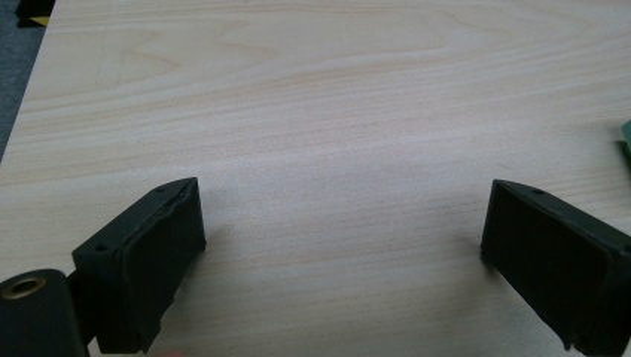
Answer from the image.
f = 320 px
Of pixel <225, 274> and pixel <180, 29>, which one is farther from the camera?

Pixel <180, 29>

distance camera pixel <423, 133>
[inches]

4.7 inches

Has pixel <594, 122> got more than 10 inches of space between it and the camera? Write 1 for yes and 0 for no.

0

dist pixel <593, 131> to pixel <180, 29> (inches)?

6.9 inches

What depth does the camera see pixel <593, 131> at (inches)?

4.7 inches

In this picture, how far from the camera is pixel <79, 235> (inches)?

4.0 inches

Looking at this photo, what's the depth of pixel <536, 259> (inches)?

2.8 inches

